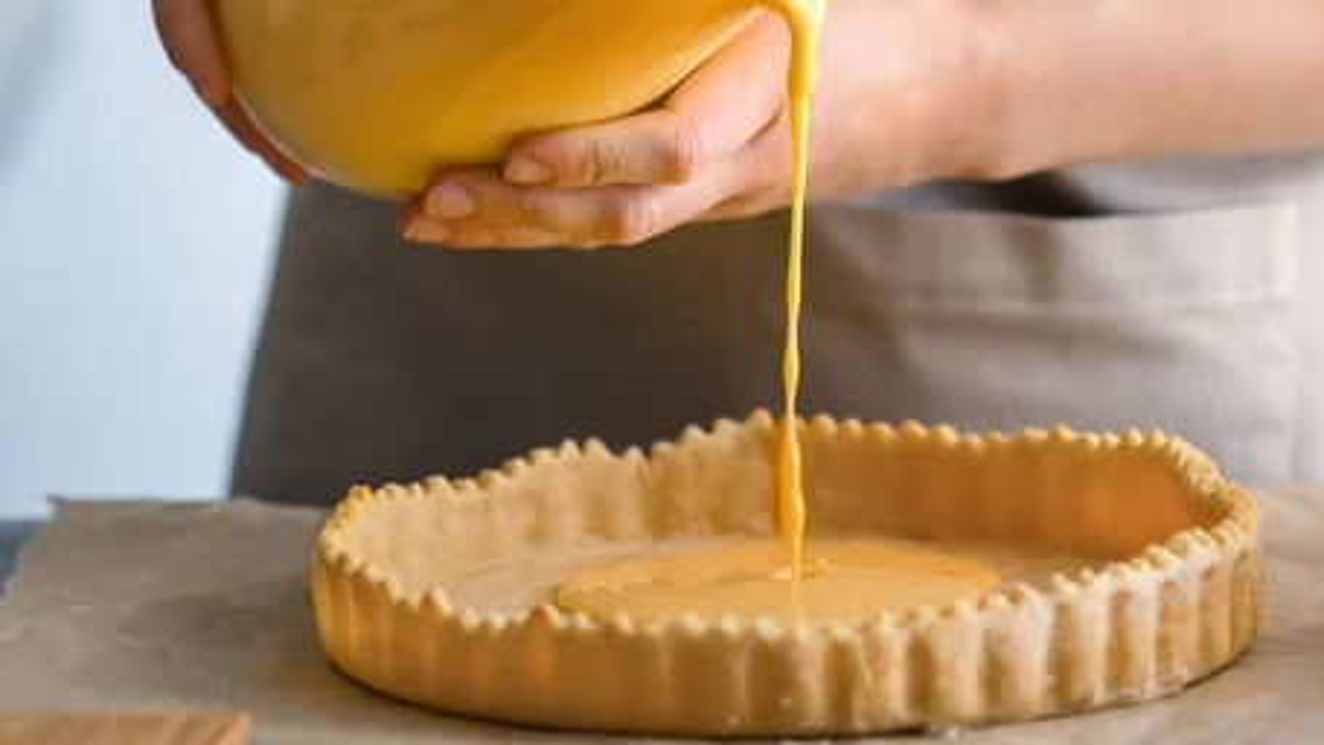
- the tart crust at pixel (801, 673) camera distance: 99.5 centimetres
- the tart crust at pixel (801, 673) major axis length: 25.2 centimetres
